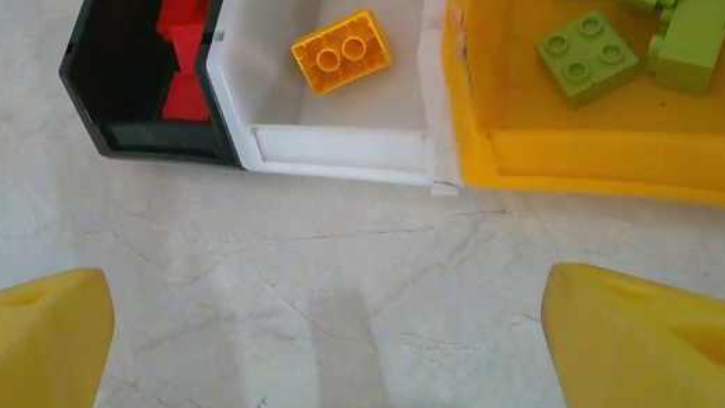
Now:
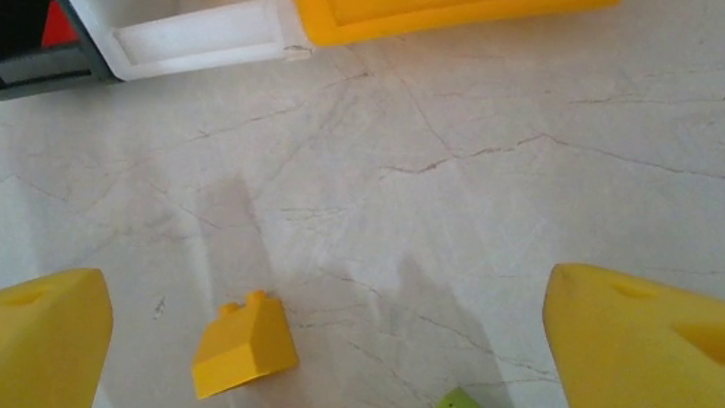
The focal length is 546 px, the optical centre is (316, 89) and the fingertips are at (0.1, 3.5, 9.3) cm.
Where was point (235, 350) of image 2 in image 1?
out of view
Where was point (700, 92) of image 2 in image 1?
out of view
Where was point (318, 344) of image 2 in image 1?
out of view
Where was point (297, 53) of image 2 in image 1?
[445, 188]
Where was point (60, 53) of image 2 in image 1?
[185, 130]
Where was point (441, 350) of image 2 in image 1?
out of view
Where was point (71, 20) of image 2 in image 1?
[209, 108]
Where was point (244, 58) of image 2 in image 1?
[385, 179]
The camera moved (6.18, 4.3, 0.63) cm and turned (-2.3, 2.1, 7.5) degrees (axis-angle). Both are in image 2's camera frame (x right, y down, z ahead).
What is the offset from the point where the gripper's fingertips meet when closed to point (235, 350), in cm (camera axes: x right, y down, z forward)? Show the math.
Match in image 1: out of view, so can't triangulate
Estimated depth ≈ 21.5 cm
Right of the camera = (x - centre x) · depth / focal length = (235 - 316) · 21.5 / 546 = -3.2 cm
Down from the camera = (y - centre y) · depth / focal length = (350 - 89) · 21.5 / 546 = 10.3 cm
Offset = (right, down, depth) - fingertips = (-3.2, 10.3, 21.5) - (0.1, 3.5, 9.3) = (-3.3, 6.8, 12.2) cm
Between the fingers? no
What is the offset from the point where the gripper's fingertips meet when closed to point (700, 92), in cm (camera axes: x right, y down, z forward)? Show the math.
Match in image 1: out of view, so can't triangulate
Estimated depth ≈ 18.9 cm
Right of the camera ≈ 13.5 cm
Down from the camera ≈ 0.1 cm
Offset = (right, down, depth) - fingertips = (13.5, 0.1, 18.9) - (0.1, 3.5, 9.3) = (13.4, -3.4, 9.6) cm
Between the fingers? no
